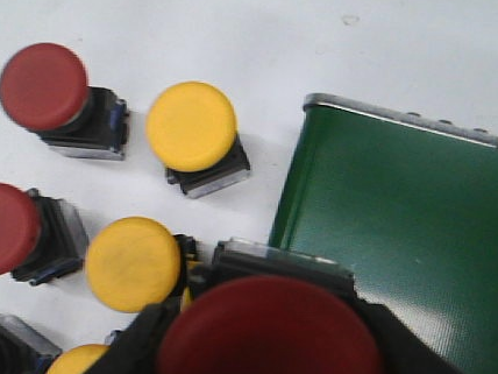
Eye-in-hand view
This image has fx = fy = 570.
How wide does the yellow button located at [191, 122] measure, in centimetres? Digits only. 3.7
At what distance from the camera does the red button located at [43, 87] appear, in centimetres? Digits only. 24.2
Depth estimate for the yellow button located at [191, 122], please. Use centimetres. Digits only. 23.6
